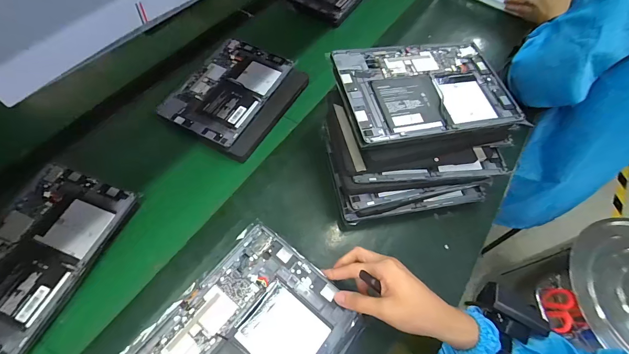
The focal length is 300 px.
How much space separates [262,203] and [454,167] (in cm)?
32.0

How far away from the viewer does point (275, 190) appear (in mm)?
531

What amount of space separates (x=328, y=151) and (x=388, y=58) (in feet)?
0.579

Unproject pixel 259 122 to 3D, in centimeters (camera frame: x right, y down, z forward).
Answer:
(-10.5, -10.4, 57.6)

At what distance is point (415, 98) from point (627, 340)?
79.4cm

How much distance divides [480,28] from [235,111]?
0.786 metres

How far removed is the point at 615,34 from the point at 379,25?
1.532 feet

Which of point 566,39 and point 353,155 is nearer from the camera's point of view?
point 353,155

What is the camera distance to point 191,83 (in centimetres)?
61.0

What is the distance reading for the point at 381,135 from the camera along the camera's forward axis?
39.9cm

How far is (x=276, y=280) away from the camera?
37.2 centimetres

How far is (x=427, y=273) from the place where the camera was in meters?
0.493

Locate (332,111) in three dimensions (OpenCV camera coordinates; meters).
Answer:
(0.029, -0.107, 0.493)

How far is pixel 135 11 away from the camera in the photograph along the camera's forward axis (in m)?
0.526

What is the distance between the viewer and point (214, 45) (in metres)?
0.679

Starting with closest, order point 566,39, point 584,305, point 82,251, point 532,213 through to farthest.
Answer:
point 82,251 → point 566,39 → point 584,305 → point 532,213

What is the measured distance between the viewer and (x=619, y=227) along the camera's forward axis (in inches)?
31.79

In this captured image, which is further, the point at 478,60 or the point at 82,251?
the point at 478,60

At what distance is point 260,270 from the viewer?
1.230 ft

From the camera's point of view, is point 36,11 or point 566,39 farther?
point 566,39

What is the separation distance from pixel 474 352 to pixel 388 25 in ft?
2.476

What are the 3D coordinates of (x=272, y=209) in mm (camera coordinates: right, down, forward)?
(-72, 56, 515)

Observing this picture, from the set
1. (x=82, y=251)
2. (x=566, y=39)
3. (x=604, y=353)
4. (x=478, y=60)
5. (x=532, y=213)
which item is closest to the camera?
(x=604, y=353)
